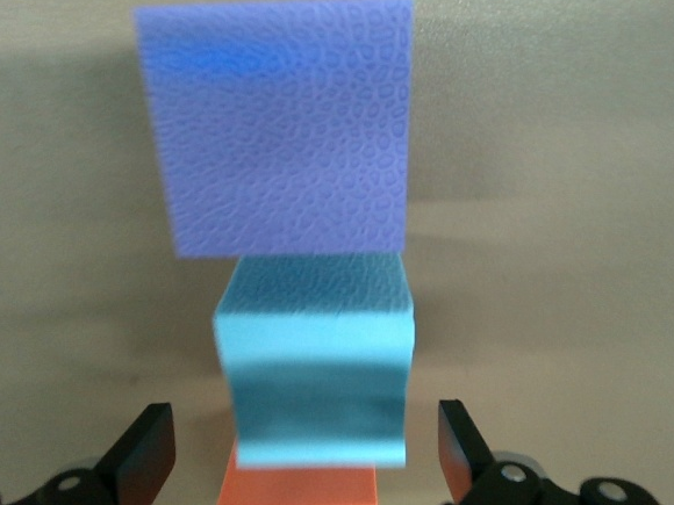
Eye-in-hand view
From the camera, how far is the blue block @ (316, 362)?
That's 13.6 cm.

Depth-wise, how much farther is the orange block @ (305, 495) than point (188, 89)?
7.3 cm behind.

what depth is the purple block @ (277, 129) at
Maybe 10.8 cm.

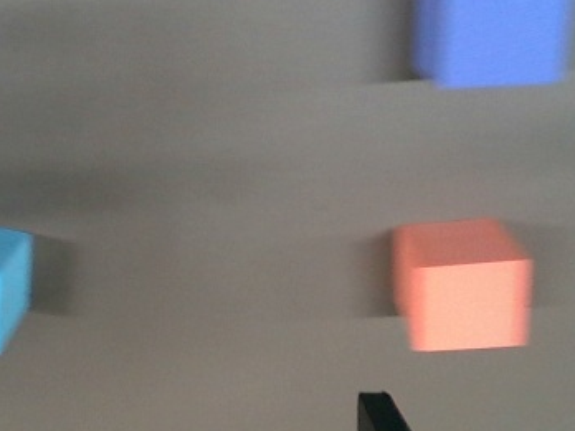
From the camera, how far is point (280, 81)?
That's 39.9 cm.

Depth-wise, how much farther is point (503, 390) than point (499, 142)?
8.2 cm behind.

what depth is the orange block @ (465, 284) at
Maybe 39.7 cm.

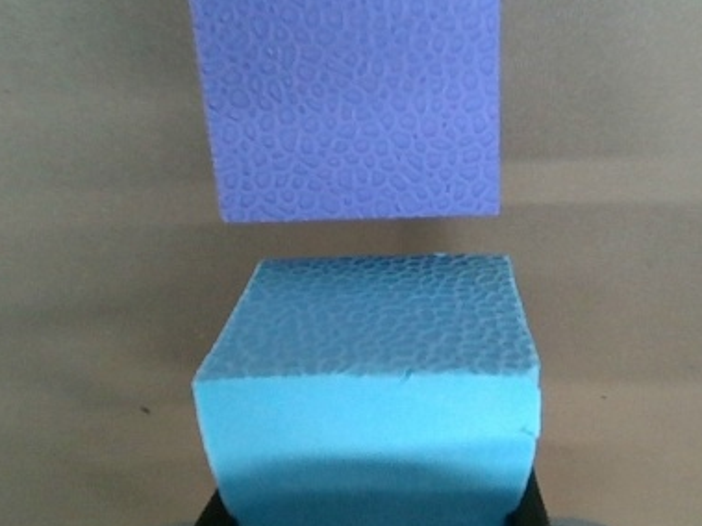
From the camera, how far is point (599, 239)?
That's 21.8 cm.

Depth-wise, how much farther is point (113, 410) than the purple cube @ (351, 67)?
12.2 cm behind.

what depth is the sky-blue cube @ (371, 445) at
Maybe 13.0 cm.

